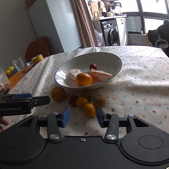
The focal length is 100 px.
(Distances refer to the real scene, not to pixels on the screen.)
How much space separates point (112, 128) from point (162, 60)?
1.202 ft

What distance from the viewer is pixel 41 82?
33.9 cm

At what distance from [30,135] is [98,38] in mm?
1624

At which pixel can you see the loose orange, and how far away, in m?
(58, 94), 0.237 m

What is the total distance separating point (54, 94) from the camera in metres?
0.237

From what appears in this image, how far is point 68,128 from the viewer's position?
6.91 inches

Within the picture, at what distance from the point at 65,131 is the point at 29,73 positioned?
1.397 ft

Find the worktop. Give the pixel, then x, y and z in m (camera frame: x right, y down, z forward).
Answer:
(145,72), at (0.181, -0.034, 0.245)

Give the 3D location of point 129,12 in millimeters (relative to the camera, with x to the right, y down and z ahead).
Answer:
(1229, -1941, 1882)

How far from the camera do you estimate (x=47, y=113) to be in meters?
0.219

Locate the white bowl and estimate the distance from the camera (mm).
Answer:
(118, 58), 278 mm

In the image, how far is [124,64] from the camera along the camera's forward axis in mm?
309

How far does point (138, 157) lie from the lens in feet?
0.111

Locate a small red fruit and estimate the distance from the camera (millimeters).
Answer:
(93,66), 300 millimeters

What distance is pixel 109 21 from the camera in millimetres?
1511

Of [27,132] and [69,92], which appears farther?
[69,92]

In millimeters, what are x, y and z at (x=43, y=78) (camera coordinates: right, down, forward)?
(-164, -23, 360)

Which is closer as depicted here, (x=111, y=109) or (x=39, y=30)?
(x=111, y=109)

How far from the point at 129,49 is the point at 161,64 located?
0.647 feet

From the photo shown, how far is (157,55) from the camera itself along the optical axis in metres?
0.306

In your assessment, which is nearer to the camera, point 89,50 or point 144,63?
point 144,63
